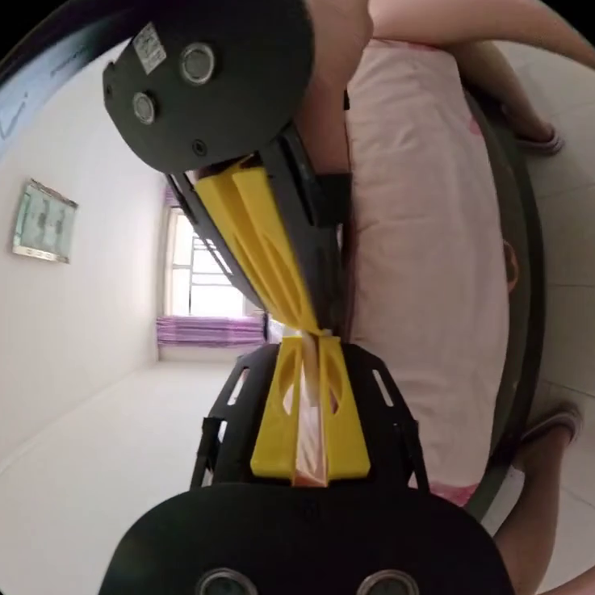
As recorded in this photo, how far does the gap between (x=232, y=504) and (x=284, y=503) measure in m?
0.013

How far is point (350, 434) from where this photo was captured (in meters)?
0.065

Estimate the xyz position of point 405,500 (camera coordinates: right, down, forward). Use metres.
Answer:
(0.027, 0.050, 0.038)

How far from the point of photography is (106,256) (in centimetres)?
268.3

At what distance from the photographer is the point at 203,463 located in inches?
2.23

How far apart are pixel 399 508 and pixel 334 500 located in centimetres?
1.7

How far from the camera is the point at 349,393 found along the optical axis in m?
0.082

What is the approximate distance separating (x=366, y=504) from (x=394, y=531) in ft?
0.033

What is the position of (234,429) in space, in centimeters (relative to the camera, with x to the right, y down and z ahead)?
(-2.2, 4.4, 6.8)

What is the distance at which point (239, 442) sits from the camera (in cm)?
6.3

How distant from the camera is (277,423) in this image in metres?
0.071

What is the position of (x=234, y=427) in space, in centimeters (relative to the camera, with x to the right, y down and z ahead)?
(-2.2, 4.4, 6.8)

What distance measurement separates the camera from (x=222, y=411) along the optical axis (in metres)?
0.075

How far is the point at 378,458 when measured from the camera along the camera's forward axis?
5.6cm

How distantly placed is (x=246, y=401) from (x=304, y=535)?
2.09 inches

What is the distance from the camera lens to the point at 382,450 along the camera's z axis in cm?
5.8

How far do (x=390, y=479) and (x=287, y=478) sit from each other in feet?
0.104
